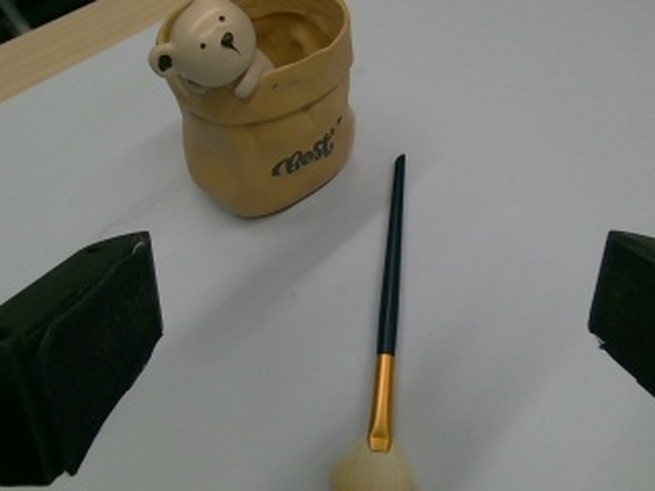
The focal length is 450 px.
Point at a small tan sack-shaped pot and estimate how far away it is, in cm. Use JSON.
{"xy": [267, 121], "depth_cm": 17.1}
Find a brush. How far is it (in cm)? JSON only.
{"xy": [371, 469], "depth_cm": 15.3}
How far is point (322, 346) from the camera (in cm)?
18.4
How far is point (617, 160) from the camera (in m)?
0.232
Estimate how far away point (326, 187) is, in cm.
22.8
